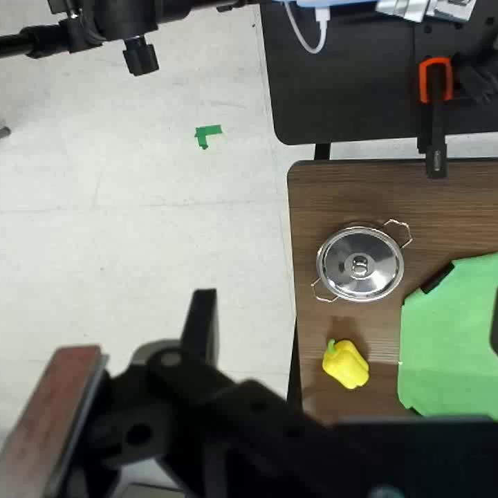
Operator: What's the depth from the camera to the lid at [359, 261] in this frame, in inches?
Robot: 24.1 in.
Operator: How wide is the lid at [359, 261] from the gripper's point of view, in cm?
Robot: Looks like 10.4 cm.
